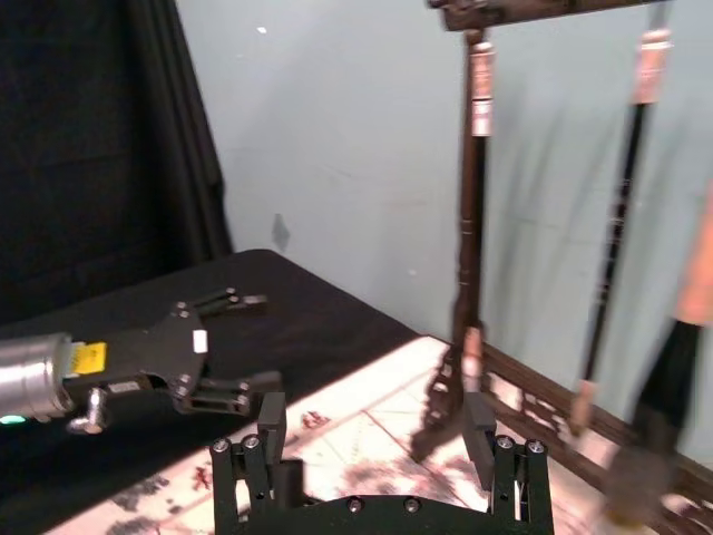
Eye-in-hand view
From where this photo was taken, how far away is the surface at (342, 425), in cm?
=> 41.8 cm
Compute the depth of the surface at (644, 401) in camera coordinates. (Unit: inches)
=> 8.5 in
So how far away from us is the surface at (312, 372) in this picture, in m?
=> 0.493 m
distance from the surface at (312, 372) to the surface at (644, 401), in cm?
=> 34.1 cm
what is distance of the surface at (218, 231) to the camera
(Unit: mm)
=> 903 mm
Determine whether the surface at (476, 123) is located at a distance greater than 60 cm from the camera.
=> No
